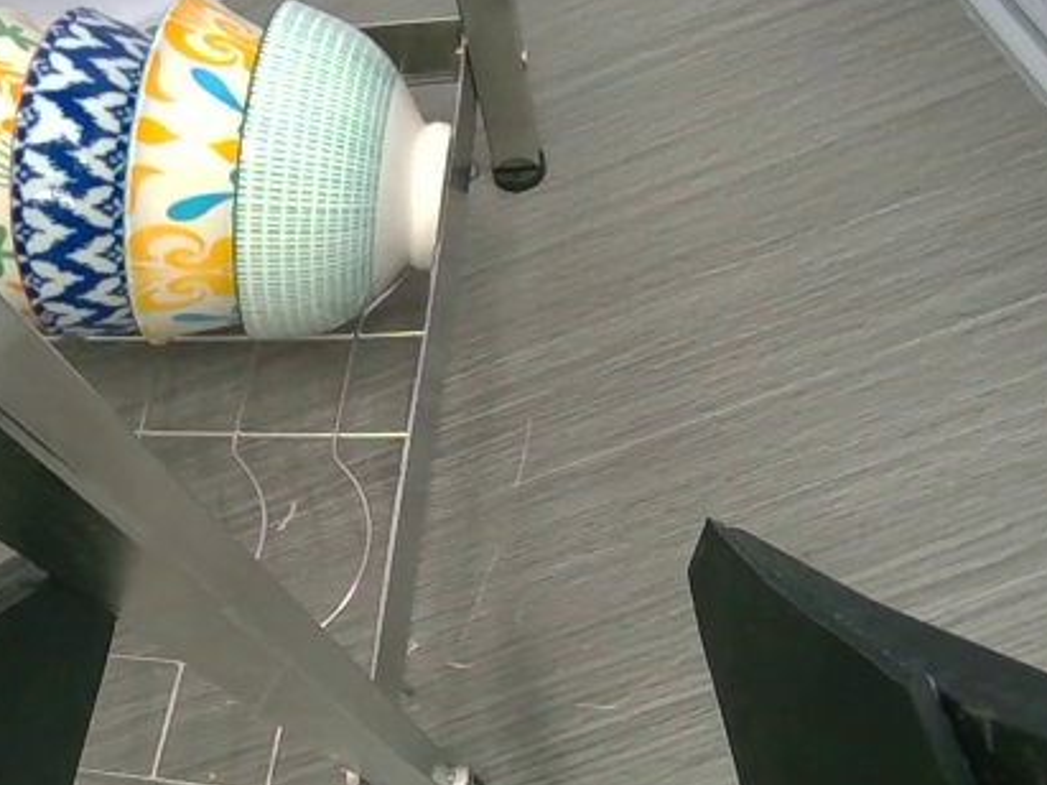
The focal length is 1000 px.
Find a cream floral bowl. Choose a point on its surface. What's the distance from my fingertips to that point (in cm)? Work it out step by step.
Where the fingertips would meet: at (402, 550), depth ≈ 14.9 cm
Cream floral bowl: at (202, 62), depth ≈ 30.1 cm
Ahead = object depth - fingertip depth = 30.1 - 14.9 = 15.2 cm
Right of the fingertips ≈ -6.3 cm
Down from the fingertips ≈ -12.9 cm
Straight-line distance = √(ahead² + right² + down²) = √(15.2² + (-6.3)² + (-12.9)²) = 20.9 cm
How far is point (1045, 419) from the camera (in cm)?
33.1
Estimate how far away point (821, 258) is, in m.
0.378
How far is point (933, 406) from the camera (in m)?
0.342
